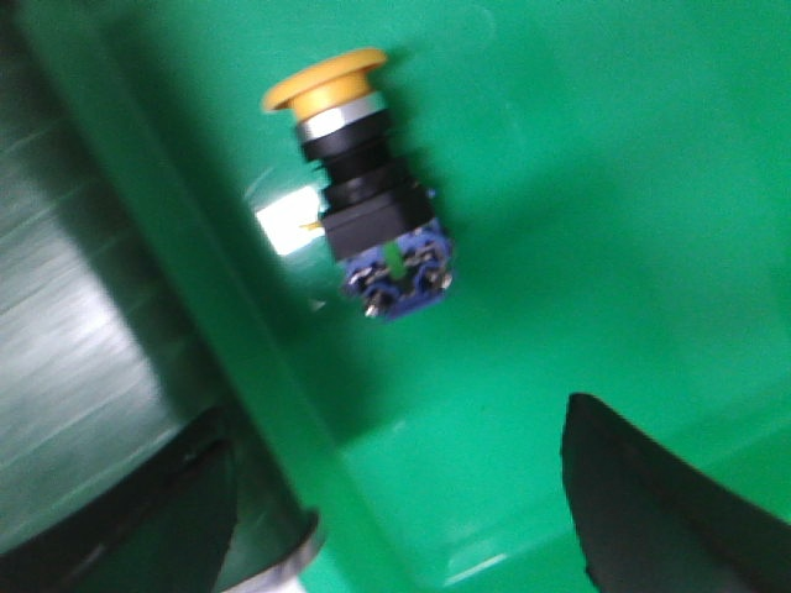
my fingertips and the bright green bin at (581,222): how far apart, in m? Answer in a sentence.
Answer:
Measured at the fingertips, my distance to the bright green bin at (581,222) is 0.130m.
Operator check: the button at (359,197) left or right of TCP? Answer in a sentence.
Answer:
With the gripper as reference, the button at (359,197) sits to the left.
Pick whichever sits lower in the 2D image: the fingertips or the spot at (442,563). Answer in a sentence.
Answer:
In the 2D image, the spot at (442,563) appears lower than the fingertips.
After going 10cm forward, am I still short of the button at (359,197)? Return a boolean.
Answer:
False
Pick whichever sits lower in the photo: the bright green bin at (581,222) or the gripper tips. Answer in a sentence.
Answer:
The gripper tips are lower in the photo.
